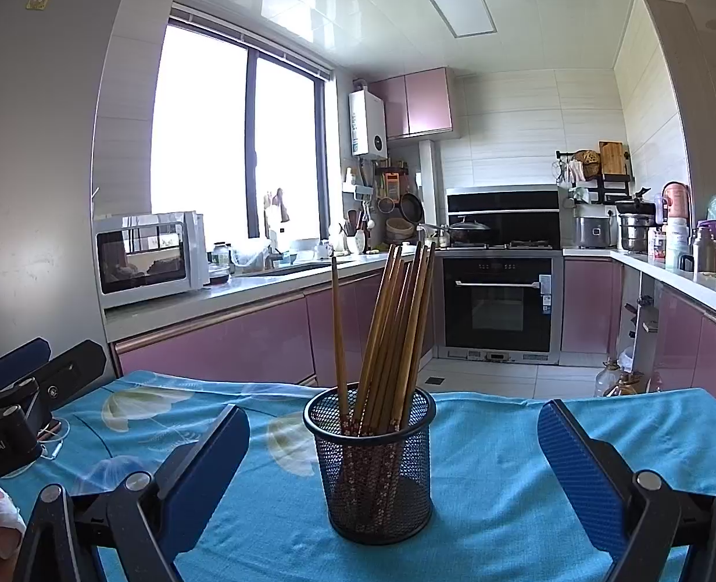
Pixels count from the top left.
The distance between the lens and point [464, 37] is 1.94 metres.
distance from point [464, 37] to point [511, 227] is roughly 1.47 metres
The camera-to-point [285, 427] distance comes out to 0.39 metres.
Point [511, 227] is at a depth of 2.49 metres.
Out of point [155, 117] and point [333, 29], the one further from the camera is point [333, 29].
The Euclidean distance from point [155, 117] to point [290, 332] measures 1.18 metres.
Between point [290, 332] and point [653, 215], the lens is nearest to point [290, 332].
